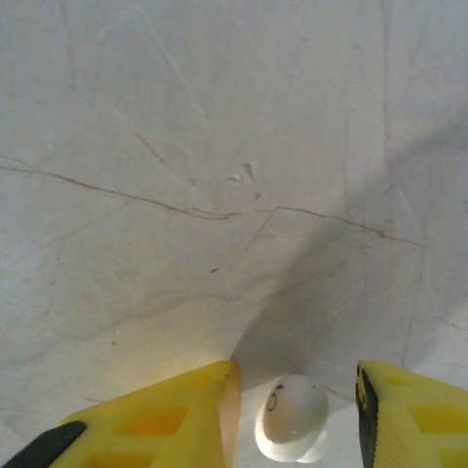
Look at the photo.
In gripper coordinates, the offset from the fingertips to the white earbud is 0.1 cm to the left, 0.4 cm down and 0.8 cm back.
